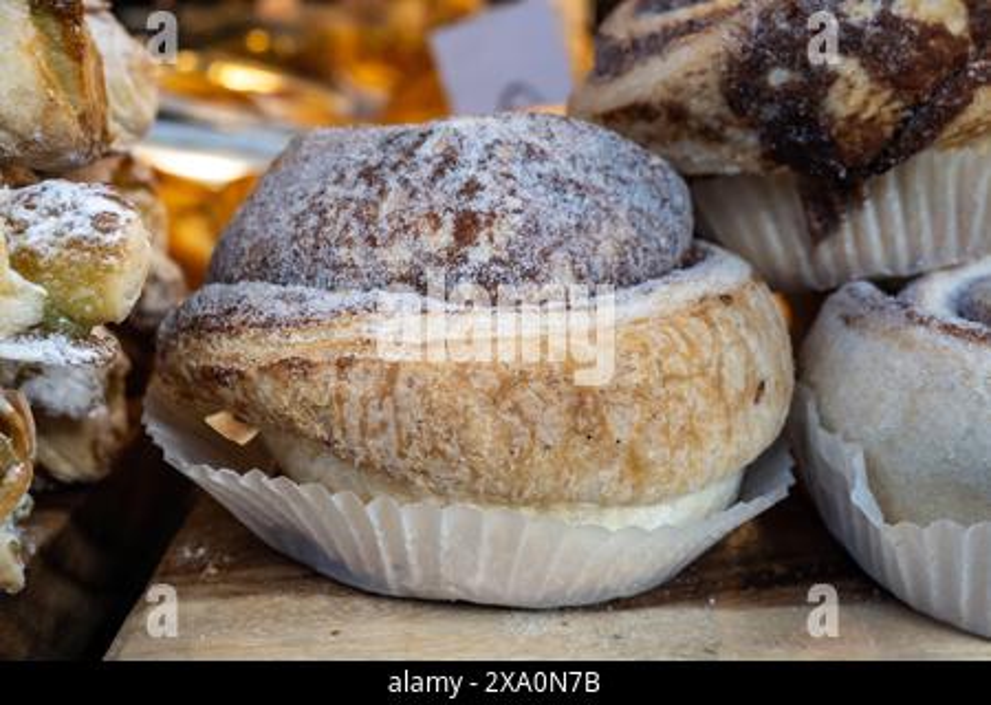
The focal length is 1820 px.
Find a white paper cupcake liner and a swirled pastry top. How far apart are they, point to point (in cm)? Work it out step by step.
White paper cupcake liner: at (445, 529), depth: about 28.3 cm
Swirled pastry top: at (461, 208), depth: about 28.7 cm
Gap in the image plane: about 5.1 cm
Depth gap = 28.7 - 28.3 = 0.4 cm
Distance = sqrt(gap in the image plane^2 + depth gap^2) = sqrt(5.1^2 + 0.4^2) = 5.1 cm
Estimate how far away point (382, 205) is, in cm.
29.0
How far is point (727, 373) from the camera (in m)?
0.290
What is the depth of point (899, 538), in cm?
28.8
